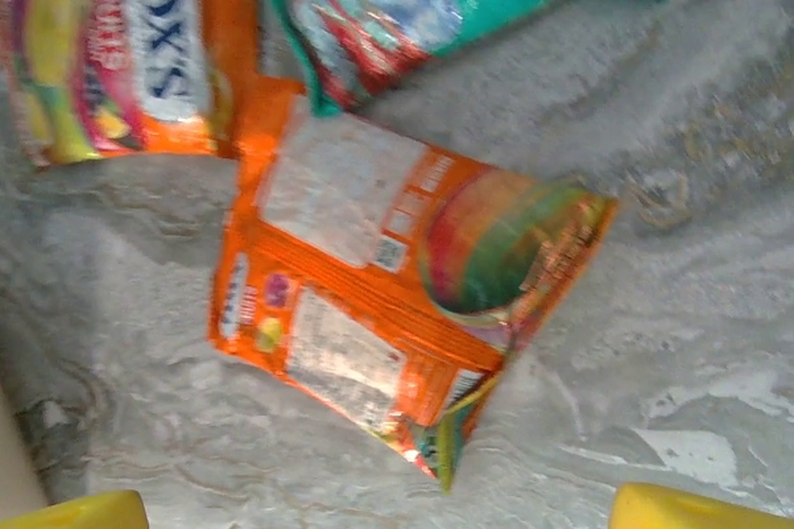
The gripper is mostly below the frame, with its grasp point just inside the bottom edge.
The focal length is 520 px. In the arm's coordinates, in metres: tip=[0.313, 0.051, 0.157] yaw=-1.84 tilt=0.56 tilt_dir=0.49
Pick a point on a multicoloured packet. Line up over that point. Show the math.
Multicoloured packet: pixel (393, 264)
Spot straight below the gripper: (507, 384)
Gap right in the image ≈ -0.036 m
Gap up in the image ≈ 0.051 m
Image right, in the arm's axes = (cos(yaw), sin(yaw)) = (cos(-1.84), sin(-1.84)) = (-0.266, -0.964)
Image up, in the arm's axes = (-sin(yaw), cos(yaw)) = (0.964, -0.266)
Move = gap right × image right + gap up × image up = -0.036 × (-0.266, -0.964) + 0.051 × (0.964, -0.266) = (0.059, 0.021) m
New position = tip + move = (0.313, 0.051) + (0.059, 0.021) = (0.372, 0.072) m
Distance to move = √(0.059² + 0.021²) = 0.063 m
Lined up to begin with (within 0.02 m)? 0.063 ≥ 0.02, so no
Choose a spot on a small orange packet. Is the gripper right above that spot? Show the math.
Small orange packet: pixel (115, 78)
Spot straight below the gripper: (507, 384)
Gap right in the image ≈ -0.176 m
Gap up in the image ≈ 0.148 m
Image right, in the arm's axes = (cos(yaw), sin(yaw)) = (cos(-1.84), sin(-1.84)) = (-0.266, -0.964)
Image up, in the arm's axes = (-sin(yaw), cos(yaw)) = (0.964, -0.266)
Move = gap right × image right + gap up × image up = -0.176 × (-0.266, -0.964) + 0.148 × (0.964, -0.266) = (0.189, 0.130) m
New position = tip + move = (0.313, 0.051) + (0.189, 0.130) = (0.502, 0.181) m
Distance to move = √(0.189² + 0.130²) = 0.229 m
Lined up (within 0.02 m)? 0.229 ≥ 0.02, so no
